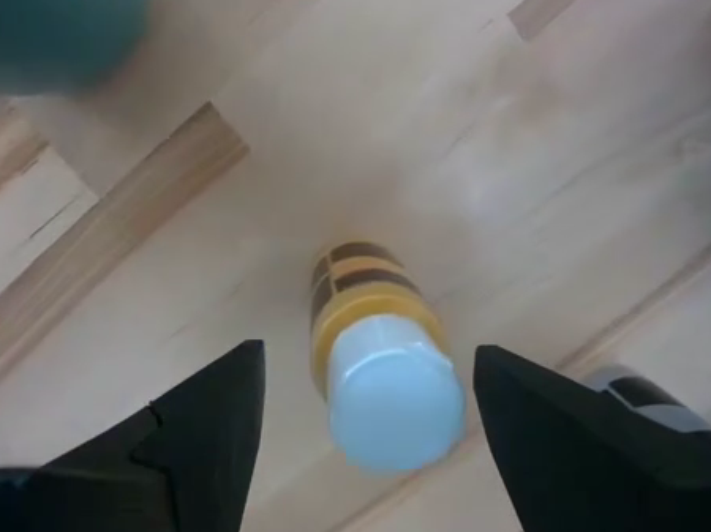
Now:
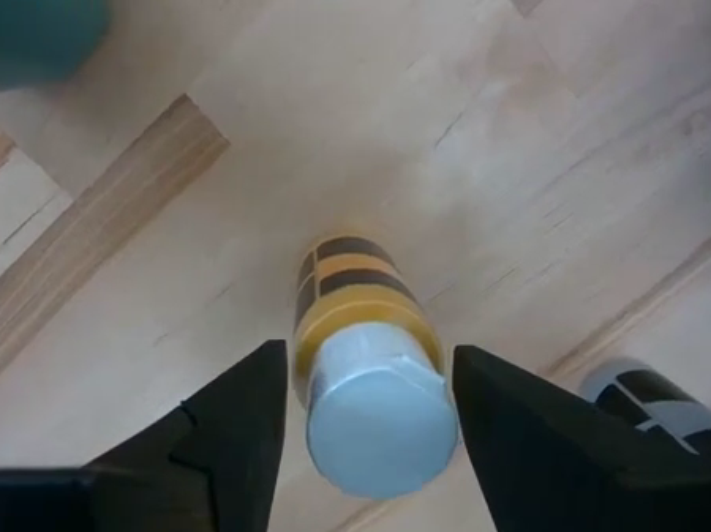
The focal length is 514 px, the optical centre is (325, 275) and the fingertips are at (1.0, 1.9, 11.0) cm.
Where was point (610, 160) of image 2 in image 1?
[605, 176]
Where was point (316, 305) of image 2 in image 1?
[334, 300]
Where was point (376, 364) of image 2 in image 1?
[391, 348]
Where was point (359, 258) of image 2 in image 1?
[371, 260]
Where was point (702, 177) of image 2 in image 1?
[692, 195]
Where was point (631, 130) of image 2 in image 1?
[625, 149]
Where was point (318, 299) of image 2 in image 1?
[335, 295]
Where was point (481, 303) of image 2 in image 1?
[481, 309]
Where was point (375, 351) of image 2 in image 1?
[390, 338]
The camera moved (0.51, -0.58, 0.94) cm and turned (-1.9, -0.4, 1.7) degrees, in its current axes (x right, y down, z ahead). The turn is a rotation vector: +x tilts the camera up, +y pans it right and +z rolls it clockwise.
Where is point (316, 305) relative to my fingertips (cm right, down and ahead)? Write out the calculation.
Match in image 1: (334, 300)
Lens distortion: small
With the camera's turn undone = (334, 300) rotated by (1.9, 0.4, -1.7) degrees = (338, 283)
Parallax in x = 338 - 316 = 22 px
Pixels from centre = 338 - 325 = 13 px
Depth = (focal length · move right - pixels from centre · move ahead) / parallax = (514 · 0.51 - 13 · 0.94) / 22 = (262.14 - 12.22) / 22 = 249.92 / 22 = 11.4 cm
Right of the camera = (x - centre x) · depth / focal length = (316 - 325) · 11.4 / 514 = -0.2 cm
Down from the camera = (y - centre y) · depth / focal length = (305 - 275) · 11.4 / 514 = 0.7 cm
From the fingertips = (right, down, depth) - fingertips = (-0.2, 0.7, 11.4) - (1.0, 1.9, 11.0) = (-1.2, -1.2, 0.4) cm
Would the fingertips close on that exact spot? maybe
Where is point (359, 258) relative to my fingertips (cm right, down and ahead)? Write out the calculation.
Match in image 1: (371, 260)
Lens distortion: small
With the camera's turn undone = (371, 260) rotated by (1.9, 0.4, -1.7) degrees = (374, 241)
Parallax in y = 241 - 258 = -17 px
Pixels from centre = 241 - 275 = -34 px
Depth = (focal length · move down - pixels from centre · move ahead) / parallax = (514 · (-0.58) - (-34) · 0.94) / (-17) = (-298.12 - (-31.96)) / (-17) = -266.16 / (-17) = 15.7 cm
Right of the camera = (x - centre x) · depth / focal length = (359 - 325) · 15.7 / 514 = 1.0 cm
Down from the camera = (y - centre y) · depth / focal length = (258 - 275) · 15.7 / 514 = -0.5 cm
From the fingertips = (right, down, depth) - fingertips = (1.0, -0.5, 15.7) - (1.0, 1.9, 11.0) = (0.0, -2.4, 4.7) cm
Would the fingertips close on that exact spot? no
